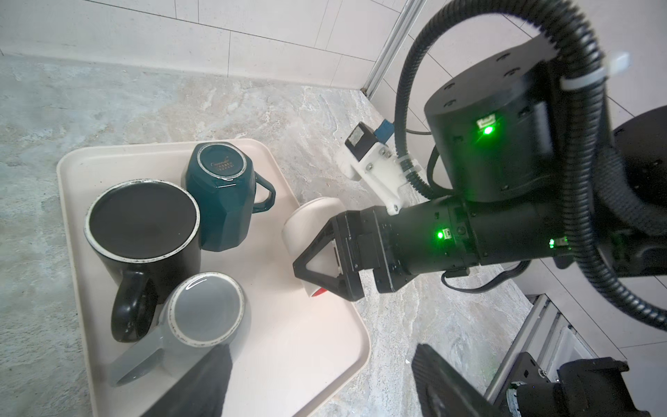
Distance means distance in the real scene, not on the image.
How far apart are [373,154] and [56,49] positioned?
0.52m

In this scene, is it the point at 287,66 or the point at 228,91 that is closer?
the point at 228,91

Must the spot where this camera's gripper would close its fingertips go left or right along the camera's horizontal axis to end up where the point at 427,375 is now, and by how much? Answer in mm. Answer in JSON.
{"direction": "right", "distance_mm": 36}

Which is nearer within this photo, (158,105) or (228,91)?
(158,105)

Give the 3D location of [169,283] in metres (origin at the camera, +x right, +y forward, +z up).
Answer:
(-0.141, 0.214, -0.056)

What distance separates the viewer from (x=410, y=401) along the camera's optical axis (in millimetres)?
297

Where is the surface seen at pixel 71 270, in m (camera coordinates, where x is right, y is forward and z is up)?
(-0.253, 0.233, -0.049)

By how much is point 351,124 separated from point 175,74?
386mm

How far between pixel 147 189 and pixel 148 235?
41 mm

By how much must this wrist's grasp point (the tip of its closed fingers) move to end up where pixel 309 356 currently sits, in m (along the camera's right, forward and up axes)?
(-0.017, 0.180, -0.102)

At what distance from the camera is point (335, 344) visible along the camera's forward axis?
0.29 meters

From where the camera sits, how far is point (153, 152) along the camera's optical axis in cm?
33.4

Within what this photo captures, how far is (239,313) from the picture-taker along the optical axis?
0.580 feet

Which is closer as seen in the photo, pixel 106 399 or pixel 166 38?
pixel 106 399

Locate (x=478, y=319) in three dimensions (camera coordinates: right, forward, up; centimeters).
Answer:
(28.1, 42.3, -17.1)

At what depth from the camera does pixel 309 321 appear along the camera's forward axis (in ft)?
0.97

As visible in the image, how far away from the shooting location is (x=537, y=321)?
1.587 ft

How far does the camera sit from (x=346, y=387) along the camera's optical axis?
0.28 meters

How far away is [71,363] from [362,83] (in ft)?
2.71

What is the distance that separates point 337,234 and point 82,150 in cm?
33.0

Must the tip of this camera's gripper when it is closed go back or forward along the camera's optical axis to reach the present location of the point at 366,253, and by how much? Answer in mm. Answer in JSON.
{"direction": "forward", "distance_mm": 101}

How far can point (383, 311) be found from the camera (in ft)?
1.15

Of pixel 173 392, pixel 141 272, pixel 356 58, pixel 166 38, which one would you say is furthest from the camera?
pixel 356 58

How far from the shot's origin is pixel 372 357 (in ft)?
1.01

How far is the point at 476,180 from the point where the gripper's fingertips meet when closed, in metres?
0.12

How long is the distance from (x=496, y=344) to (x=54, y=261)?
2.045 ft

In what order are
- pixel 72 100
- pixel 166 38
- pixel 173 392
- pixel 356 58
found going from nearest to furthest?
pixel 173 392 < pixel 72 100 < pixel 166 38 < pixel 356 58
